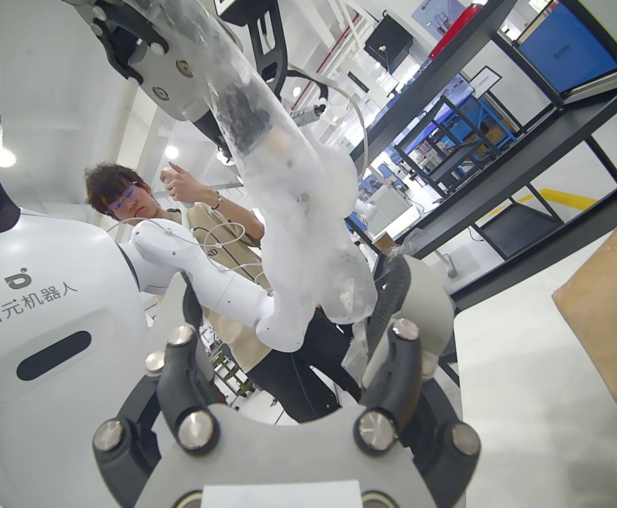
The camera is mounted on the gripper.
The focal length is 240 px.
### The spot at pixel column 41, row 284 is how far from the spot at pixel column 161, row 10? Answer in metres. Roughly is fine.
0.27 metres

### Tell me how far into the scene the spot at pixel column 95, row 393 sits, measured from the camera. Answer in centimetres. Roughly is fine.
25 centimetres

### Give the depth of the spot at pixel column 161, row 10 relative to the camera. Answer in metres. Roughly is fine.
0.11 metres

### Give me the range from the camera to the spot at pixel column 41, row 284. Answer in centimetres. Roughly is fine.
22 centimetres

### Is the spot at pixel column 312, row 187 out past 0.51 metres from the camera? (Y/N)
N

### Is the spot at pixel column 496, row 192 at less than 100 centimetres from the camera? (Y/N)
Y

